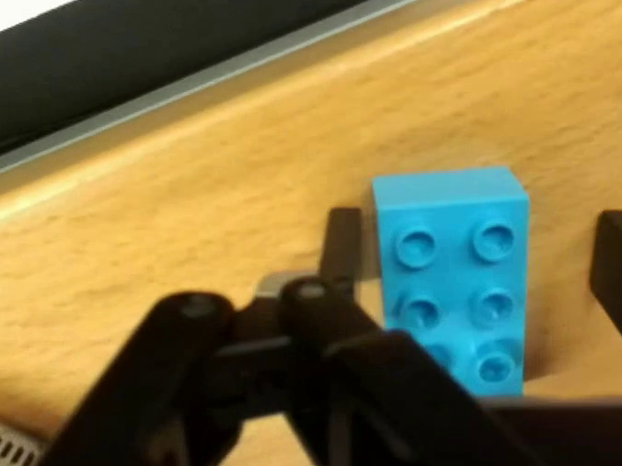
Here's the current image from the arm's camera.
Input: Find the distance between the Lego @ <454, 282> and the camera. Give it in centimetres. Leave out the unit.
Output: 15.2
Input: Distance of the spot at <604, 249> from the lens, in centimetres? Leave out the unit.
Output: 16.9
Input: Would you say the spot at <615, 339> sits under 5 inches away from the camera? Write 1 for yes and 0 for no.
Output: 0
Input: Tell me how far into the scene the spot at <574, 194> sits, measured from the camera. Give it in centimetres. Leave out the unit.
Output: 17.0
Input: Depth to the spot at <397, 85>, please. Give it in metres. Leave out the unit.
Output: 0.158
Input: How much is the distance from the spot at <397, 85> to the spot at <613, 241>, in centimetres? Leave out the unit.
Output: 6.6
